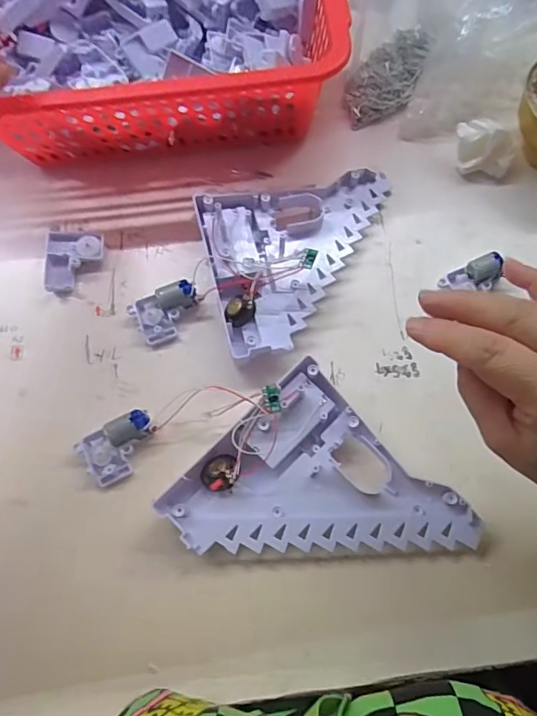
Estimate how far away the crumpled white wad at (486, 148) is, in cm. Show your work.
Opposite edges: (489, 119), (489, 177)
Physical size ≈ 4.8 cm
Apparent size = 177 − 119 = 58 px
Focal length ≈ 480 px
Depth = focal length × physical size ÷ apparent size = 480 × 4.8 ÷ 58 = 39.7 cm
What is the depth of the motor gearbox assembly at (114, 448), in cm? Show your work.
Opposite edges: (86, 467), (153, 427)
Physical size ≈ 5.2 cm
Apparent size = √((153 − 86)² + (467 − 427)²) = 78 px
Depth = focal length × physical size ÷ apparent size = 480 × 5.2 ÷ 78 = 32.0 cm
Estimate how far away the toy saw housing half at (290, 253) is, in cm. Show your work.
Opposite edges: (201, 239), (389, 194)
Physical size ≈ 14.8 cm
Apparent size = √((389 − 201)² + (239 − 194)²) = 193 px
Depth = focal length × physical size ÷ apparent size = 480 × 14.8 ÷ 193 = 36.8 cm
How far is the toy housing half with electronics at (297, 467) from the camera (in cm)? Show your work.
Opposite edges: (157, 512), (478, 515)
Physical size ≈ 20.1 cm
Apparent size = √((478 − 157)² + (515 − 512)²) = 321 px
Depth = focal length × physical size ÷ apparent size = 480 × 20.1 ÷ 321 = 30.1 cm
